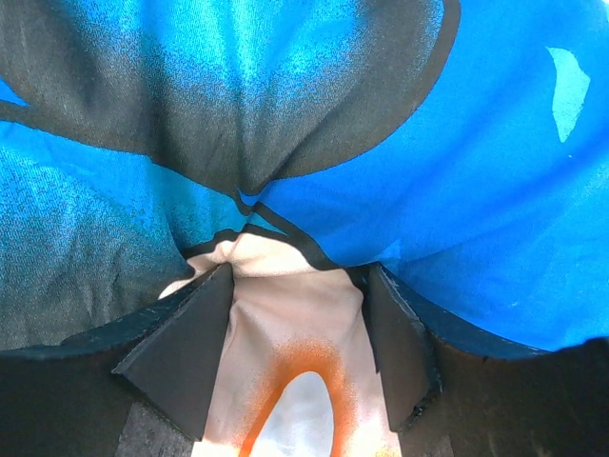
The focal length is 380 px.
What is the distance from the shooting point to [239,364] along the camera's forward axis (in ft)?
0.459

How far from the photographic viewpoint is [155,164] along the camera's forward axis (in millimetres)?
125

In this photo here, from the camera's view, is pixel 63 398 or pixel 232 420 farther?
pixel 232 420

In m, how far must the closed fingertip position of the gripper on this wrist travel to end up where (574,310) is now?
0.114

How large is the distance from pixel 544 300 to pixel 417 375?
0.099m

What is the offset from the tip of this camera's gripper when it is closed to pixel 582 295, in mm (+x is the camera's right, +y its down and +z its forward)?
(115, 9, 1)

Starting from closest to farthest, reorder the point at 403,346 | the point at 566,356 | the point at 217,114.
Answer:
the point at 566,356
the point at 403,346
the point at 217,114

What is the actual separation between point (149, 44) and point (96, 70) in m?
0.018

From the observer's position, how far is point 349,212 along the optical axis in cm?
13.8

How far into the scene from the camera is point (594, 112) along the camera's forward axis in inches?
5.18

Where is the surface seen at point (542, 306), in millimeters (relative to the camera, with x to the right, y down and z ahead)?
(93, 32, 149)

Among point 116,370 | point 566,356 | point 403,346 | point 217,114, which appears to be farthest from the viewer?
point 217,114

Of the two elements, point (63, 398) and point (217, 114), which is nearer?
point (63, 398)

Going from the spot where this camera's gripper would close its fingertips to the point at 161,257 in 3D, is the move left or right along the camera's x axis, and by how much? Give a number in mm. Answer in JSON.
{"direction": "left", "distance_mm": 49}

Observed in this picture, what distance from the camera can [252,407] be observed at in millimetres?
140

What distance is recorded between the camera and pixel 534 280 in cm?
14.6

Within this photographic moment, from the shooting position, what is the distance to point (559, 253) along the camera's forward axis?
5.69 inches

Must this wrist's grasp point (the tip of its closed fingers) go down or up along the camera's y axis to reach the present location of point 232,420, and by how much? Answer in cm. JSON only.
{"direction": "down", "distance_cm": 5.3}

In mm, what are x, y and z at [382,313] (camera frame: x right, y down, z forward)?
(23, 28, 121)

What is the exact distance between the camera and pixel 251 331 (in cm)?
14.1

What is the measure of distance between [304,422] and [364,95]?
0.400 feet

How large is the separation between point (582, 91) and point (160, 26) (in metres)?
0.142

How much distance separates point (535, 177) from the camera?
5.41 inches

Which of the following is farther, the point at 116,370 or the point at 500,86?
the point at 500,86

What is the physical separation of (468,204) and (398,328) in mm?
66

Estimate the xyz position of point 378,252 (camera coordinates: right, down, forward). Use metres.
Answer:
(0.025, 0.010, 0.144)

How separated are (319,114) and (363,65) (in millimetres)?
22
